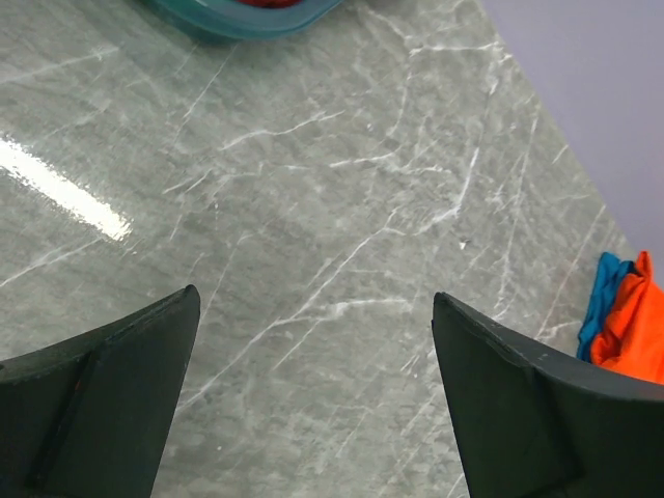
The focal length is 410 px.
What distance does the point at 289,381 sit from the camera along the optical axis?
13.33 inches

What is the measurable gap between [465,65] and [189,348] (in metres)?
0.49

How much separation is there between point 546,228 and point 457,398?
540 millimetres

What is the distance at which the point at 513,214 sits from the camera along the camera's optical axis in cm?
53.5

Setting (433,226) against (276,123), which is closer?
(276,123)

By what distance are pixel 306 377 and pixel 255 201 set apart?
15.4cm

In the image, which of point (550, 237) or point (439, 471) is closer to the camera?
point (439, 471)

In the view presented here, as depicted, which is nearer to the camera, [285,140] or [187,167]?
[187,167]

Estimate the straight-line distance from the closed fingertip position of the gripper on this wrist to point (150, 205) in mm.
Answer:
188

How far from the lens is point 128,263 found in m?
0.27

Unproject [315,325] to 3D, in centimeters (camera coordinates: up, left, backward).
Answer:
(-6.4, 1.3, -35.5)

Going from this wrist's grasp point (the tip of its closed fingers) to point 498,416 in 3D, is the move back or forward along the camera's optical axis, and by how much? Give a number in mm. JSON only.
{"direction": "back", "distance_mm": 58}

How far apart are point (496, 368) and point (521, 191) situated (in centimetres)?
51.9

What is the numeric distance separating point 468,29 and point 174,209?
1.411 feet

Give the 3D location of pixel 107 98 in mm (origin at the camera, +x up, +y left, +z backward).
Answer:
(104, 151, -272)

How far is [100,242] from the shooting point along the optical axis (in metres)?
0.27

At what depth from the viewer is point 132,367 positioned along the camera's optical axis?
3.97 inches

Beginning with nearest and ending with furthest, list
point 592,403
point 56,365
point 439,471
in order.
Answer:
point 592,403
point 56,365
point 439,471

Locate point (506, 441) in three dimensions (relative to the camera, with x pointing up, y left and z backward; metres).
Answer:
(-0.041, -0.038, -0.087)

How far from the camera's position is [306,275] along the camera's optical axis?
1.158 ft

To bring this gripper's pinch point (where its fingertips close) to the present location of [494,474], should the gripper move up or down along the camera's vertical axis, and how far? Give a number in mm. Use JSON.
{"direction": "down", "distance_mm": 34}

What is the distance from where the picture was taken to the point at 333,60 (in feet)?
1.25

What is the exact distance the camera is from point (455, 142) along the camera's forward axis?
0.48m

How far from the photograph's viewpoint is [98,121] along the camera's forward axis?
0.879ft

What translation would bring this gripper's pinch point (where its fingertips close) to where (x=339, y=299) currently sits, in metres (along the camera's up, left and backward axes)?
(-0.026, -0.014, -0.222)

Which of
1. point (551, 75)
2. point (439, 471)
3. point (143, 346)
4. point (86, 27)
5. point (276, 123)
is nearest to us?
point (143, 346)

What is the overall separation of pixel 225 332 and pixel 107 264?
96 mm
